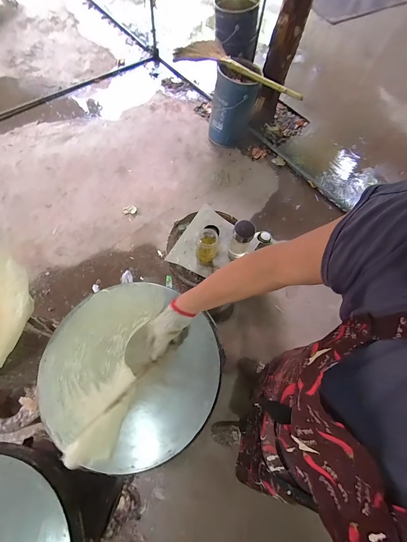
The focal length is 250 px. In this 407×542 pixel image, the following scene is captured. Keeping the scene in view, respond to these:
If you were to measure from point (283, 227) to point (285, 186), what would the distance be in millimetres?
365

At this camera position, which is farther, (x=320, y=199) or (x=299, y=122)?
(x=299, y=122)

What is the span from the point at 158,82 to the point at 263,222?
170.7 centimetres

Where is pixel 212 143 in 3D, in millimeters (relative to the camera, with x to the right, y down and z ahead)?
(69, -1034, 2058)

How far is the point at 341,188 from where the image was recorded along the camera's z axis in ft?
6.49

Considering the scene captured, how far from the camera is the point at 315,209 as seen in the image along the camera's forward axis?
1.83 metres

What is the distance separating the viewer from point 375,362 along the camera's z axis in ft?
0.79

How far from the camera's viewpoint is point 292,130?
7.293 ft

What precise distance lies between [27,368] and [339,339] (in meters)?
0.90

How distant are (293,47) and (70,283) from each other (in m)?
2.27

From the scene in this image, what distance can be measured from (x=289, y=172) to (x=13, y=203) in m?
1.98

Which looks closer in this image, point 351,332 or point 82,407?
point 351,332

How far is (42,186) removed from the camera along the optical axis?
1.90 m

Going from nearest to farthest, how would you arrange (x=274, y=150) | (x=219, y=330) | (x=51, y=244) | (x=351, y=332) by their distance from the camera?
1. (x=351, y=332)
2. (x=219, y=330)
3. (x=51, y=244)
4. (x=274, y=150)

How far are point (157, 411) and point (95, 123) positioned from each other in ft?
7.33

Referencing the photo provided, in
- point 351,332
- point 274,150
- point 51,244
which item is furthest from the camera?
point 274,150

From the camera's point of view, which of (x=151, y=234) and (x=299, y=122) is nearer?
(x=151, y=234)

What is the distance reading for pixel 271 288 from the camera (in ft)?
1.45

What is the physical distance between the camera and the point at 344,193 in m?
1.97

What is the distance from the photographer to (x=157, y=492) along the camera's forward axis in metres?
1.14

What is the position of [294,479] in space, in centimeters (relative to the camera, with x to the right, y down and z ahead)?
(15.6, 35.8, 43.6)

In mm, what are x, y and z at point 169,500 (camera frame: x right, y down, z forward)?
(-152, 1028, 1135)

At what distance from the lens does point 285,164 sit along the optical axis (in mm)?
2007
